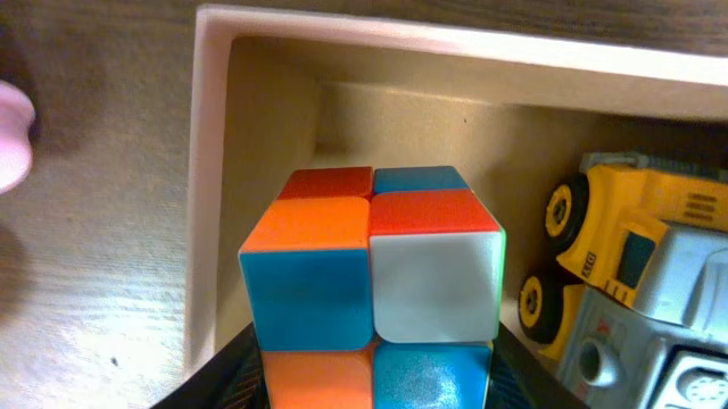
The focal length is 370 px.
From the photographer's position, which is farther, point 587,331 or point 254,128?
point 587,331

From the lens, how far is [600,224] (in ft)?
0.439

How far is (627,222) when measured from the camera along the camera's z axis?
12.5 cm

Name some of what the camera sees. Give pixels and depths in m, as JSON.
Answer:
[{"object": "colourful puzzle cube", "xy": [375, 256], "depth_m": 0.069}]

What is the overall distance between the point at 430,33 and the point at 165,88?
0.167 metres

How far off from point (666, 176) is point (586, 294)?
4.9 centimetres

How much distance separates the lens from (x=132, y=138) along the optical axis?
0.201 meters

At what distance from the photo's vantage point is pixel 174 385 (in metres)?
0.230

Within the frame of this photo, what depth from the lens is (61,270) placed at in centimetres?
22.5

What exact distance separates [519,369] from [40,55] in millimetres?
268

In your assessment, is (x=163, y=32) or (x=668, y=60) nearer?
(x=668, y=60)

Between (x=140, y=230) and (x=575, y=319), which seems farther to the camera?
(x=140, y=230)

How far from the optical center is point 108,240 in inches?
8.51

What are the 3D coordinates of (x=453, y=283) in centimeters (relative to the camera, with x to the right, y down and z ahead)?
(1.7, 1.5, 7.0)

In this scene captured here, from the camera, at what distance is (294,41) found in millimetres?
88

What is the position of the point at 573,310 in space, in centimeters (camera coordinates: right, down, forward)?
(8.3, 4.2, 14.2)

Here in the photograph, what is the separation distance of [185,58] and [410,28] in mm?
155

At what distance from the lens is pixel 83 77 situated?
199 millimetres
